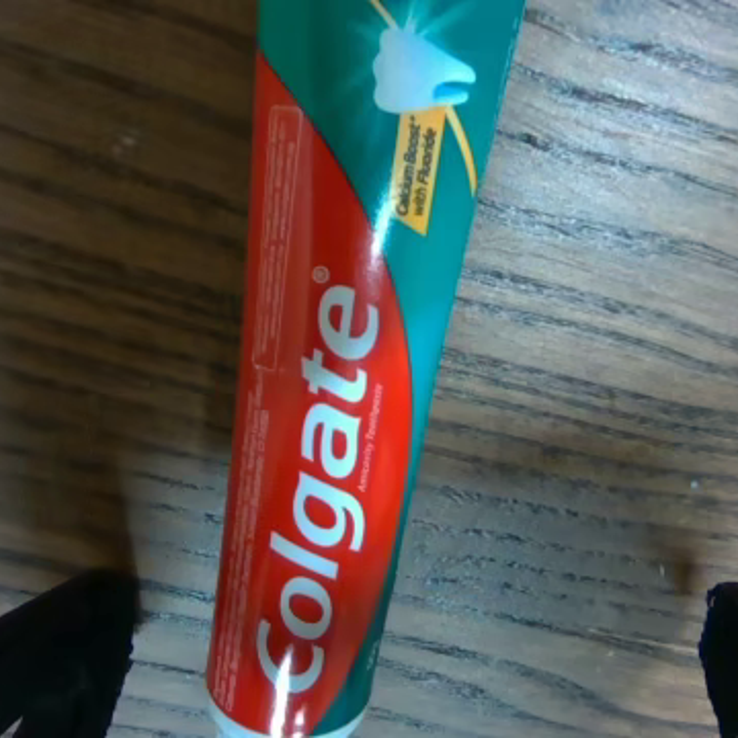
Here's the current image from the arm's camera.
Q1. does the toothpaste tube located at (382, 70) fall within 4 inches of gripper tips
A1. yes

